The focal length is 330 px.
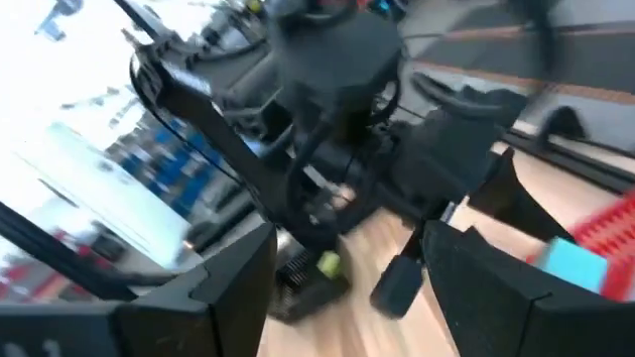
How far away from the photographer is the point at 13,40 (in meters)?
2.921

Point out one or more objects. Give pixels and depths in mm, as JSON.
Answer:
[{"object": "red bin", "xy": [617, 231], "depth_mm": 266}]

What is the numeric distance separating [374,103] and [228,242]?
0.888 metres

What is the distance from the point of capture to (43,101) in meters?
3.093

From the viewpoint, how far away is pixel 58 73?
3.105m

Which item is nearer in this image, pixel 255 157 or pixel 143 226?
pixel 255 157

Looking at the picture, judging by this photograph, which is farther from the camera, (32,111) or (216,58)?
(32,111)

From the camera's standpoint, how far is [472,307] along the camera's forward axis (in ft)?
0.247

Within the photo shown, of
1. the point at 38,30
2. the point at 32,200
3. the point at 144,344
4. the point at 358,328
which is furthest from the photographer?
the point at 32,200

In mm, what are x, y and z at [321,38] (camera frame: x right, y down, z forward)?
(2, -76, 176)

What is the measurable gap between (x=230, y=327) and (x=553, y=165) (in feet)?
1.499

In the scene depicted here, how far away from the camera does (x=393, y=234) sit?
513 mm

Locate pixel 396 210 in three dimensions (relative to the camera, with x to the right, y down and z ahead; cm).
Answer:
(5.7, 2.3, 23.4)

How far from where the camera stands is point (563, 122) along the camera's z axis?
0.413 metres

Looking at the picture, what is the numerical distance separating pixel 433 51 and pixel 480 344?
3446mm

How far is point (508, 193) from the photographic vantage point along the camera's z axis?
9.11 inches

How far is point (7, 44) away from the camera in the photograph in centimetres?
291.3

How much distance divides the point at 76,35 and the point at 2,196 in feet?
5.489
